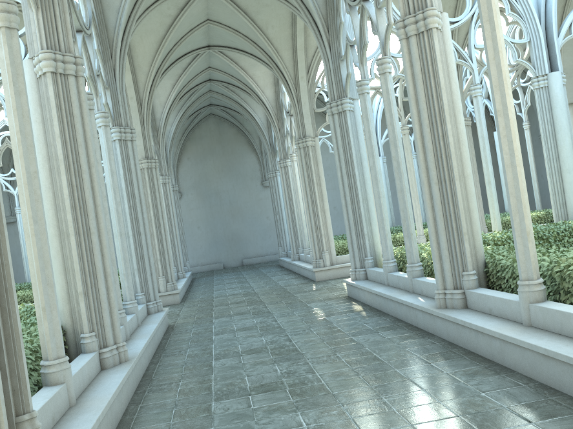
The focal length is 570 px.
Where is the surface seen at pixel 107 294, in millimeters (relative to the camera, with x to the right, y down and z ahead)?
(-2132, 955, 6768)

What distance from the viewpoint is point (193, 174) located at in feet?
93.9

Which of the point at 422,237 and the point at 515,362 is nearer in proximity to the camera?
the point at 515,362

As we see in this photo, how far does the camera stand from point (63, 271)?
21.8 feet

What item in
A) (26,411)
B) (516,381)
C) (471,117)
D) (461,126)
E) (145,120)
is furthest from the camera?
(471,117)

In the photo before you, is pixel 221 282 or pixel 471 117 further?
pixel 471 117

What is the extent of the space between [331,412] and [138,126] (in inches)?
484

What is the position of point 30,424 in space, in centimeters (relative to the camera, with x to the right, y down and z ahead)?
(-153, 126, 338)

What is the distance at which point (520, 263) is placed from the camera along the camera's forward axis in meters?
5.70

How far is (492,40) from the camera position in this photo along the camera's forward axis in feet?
18.7

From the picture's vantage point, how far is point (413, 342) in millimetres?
7213

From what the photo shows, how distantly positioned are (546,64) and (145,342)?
1004 cm

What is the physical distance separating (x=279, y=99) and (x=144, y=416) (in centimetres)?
1611

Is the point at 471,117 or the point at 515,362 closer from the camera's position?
the point at 515,362

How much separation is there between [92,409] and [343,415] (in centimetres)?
217

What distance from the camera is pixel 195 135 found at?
28725 millimetres

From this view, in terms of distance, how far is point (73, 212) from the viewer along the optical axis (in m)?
6.51

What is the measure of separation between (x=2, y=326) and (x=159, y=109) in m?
17.5

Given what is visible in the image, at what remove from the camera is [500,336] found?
5.56 metres

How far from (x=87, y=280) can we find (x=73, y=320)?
52 cm

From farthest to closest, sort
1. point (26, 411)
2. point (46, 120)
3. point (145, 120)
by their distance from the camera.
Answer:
point (145, 120) > point (46, 120) > point (26, 411)

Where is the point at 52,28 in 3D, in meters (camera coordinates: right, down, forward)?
(-2.75, -2.19, 6.71)

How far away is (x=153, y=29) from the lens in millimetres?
14849
